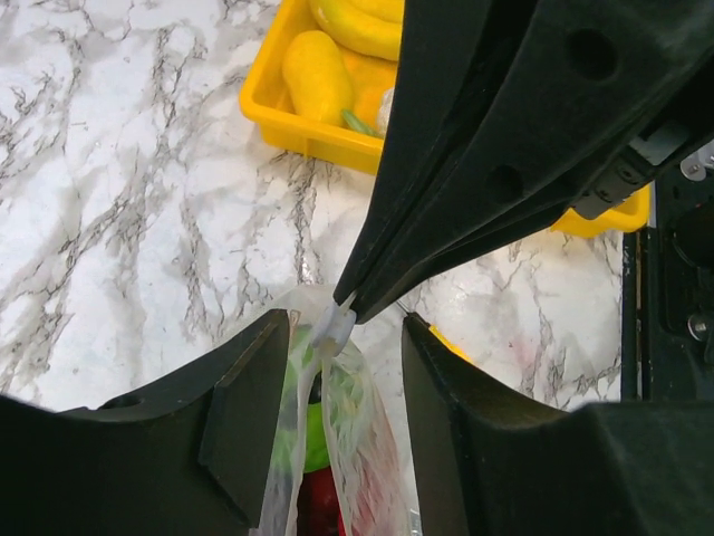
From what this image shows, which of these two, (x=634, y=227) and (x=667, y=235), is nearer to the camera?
(x=634, y=227)

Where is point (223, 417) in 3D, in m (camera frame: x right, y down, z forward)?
(-0.026, 0.027, 0.083)

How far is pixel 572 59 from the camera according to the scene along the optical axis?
0.07 meters

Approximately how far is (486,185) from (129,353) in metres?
0.34

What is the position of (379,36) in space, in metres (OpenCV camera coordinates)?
(0.021, -0.246, 0.451)

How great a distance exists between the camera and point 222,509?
85mm

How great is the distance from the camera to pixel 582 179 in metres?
0.11

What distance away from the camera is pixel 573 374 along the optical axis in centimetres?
38.9

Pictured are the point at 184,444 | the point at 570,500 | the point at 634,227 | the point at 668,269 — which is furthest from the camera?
the point at 668,269

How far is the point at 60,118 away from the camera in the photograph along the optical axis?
410 millimetres

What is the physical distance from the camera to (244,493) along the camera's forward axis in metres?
0.10

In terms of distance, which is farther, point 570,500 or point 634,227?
point 634,227

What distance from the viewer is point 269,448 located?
0.417 ft

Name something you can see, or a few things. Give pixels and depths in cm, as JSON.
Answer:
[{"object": "zipper", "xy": [334, 327], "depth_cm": 14.8}]

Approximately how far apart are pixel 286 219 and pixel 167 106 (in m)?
0.17

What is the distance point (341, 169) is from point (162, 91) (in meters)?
0.20

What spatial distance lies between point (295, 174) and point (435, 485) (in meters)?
0.37

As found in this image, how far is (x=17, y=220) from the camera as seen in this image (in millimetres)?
373
